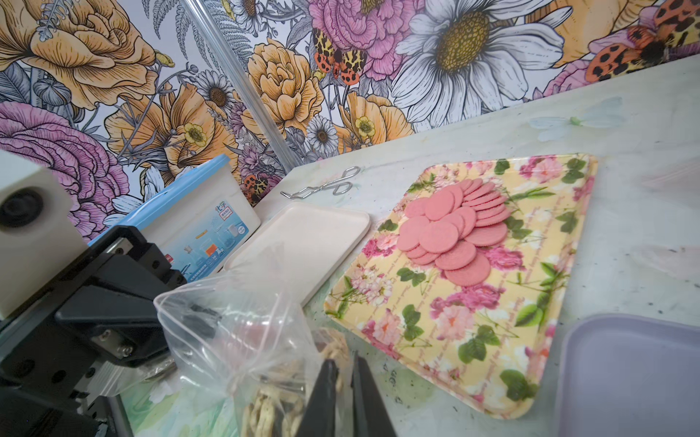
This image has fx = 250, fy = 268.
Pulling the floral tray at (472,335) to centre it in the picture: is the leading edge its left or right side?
left
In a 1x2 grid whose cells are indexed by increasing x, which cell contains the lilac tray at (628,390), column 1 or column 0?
column 1
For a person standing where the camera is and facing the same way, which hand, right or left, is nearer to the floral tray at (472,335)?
right
